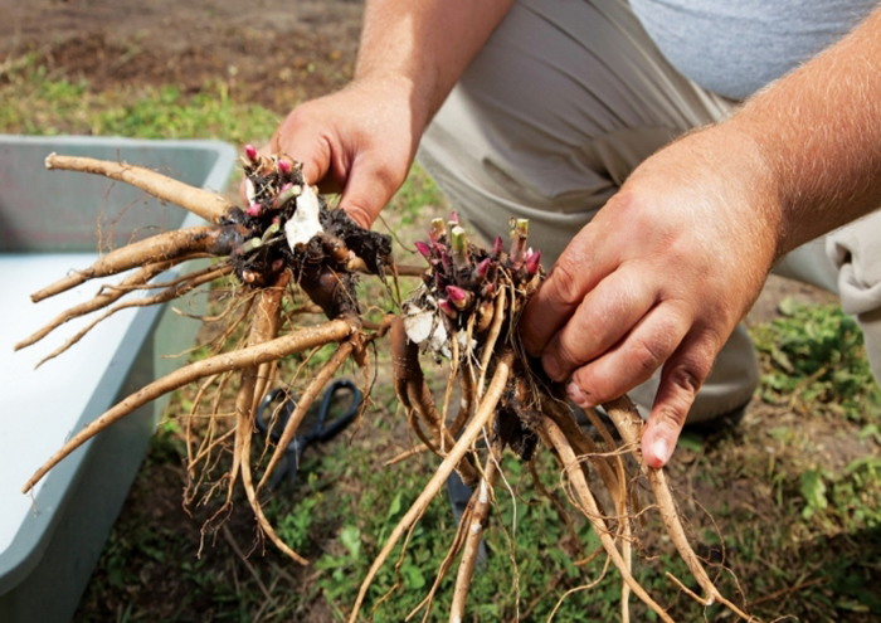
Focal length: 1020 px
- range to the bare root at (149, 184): 60.1cm
